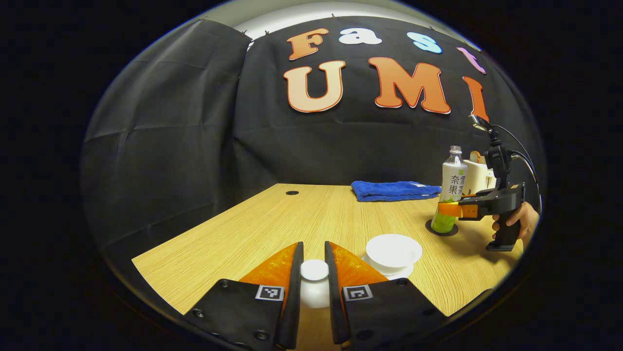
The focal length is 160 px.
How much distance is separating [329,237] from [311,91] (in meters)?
0.742

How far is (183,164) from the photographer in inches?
18.68

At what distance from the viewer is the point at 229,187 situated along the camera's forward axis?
754 mm

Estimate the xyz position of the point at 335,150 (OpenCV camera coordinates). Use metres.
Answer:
(0.116, -0.151, 0.721)

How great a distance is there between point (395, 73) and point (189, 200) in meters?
1.129

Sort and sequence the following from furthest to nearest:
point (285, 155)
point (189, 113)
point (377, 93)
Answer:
point (285, 155), point (377, 93), point (189, 113)

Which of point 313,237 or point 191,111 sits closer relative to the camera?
point 313,237

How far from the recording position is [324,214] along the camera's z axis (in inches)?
18.65

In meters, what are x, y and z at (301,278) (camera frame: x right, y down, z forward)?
(-0.007, 0.080, 0.088)

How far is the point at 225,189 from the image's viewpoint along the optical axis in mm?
716

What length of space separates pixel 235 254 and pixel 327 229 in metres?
0.234

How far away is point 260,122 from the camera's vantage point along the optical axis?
0.802 meters

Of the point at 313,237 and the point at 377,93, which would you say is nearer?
the point at 313,237

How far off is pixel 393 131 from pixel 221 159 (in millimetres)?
834

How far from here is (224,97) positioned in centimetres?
65.1

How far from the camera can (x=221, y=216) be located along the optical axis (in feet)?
1.398

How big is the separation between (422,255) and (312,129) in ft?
2.343

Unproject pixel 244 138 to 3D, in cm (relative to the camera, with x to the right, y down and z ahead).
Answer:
(-39.7, -27.0, 83.4)

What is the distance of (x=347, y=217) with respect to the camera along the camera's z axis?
44.7cm

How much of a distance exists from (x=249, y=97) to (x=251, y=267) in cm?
94.8

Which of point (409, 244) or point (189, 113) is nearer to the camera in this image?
point (409, 244)

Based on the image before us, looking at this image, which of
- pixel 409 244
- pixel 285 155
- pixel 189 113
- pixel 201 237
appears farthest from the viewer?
pixel 285 155

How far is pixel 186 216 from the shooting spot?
1.574 feet
